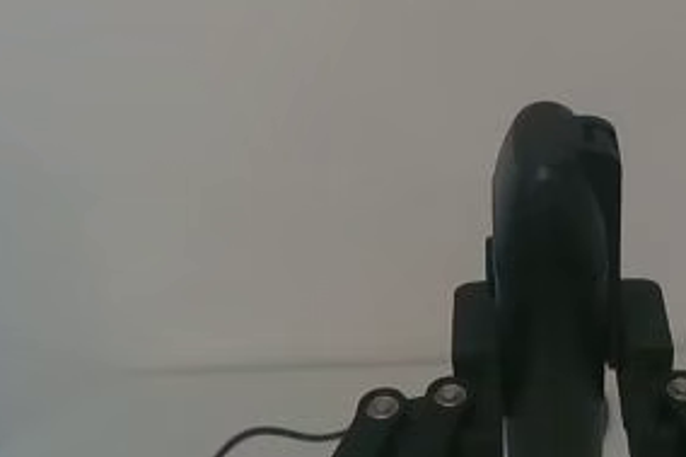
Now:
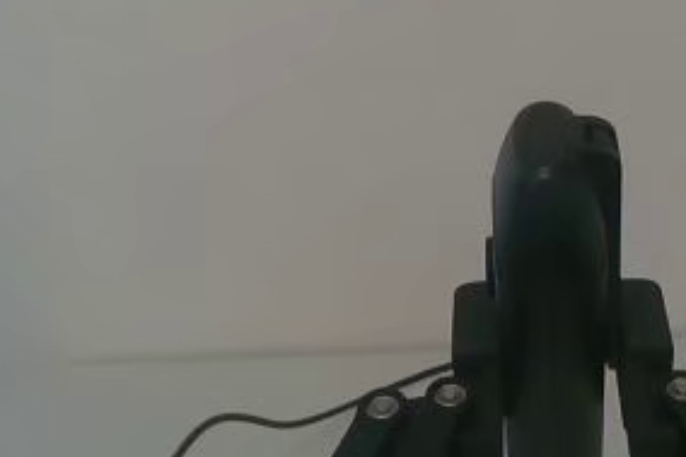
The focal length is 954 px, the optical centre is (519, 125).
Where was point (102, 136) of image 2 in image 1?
[140, 152]
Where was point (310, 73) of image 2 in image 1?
[338, 88]
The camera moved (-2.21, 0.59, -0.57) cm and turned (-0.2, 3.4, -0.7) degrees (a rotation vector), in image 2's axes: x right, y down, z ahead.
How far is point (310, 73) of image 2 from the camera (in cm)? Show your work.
In image 1: (338, 88)
Lens distortion: small
Corrected for the turn = (338, 88) rotated by (0.2, -3.4, 0.7) degrees = (279, 82)
Disparity in x = 279 - 310 = -31 px
Pixels from centre = 279 - 519 = -240 px
Depth = (focal length × move right - pixels from centre × move ahead) / disparity = (954 × (-2.21) - (-240) × (-0.57)) / (-31) = (-2108.34 - 136.8) / (-31) = -2245.14 / (-31) = 72.4 cm
